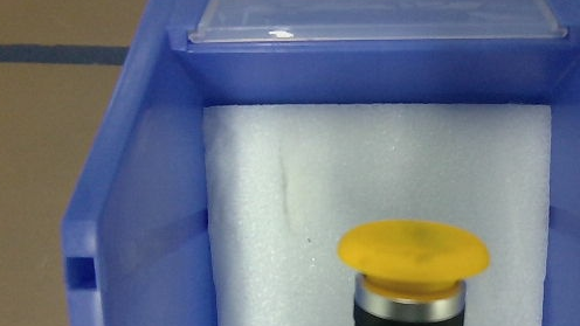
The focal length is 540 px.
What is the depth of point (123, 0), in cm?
28.5
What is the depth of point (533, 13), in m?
0.231
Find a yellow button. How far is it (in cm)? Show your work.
Location: (406, 257)
Endpoints: (340, 257), (489, 257)
Apparent span = 489 - 340 = 149 px
Real span ~ 4.2 cm
Depth = focal length * real span / apparent span = 540 * 4.2 / 149 = 15.2 cm
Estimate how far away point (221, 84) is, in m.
0.251
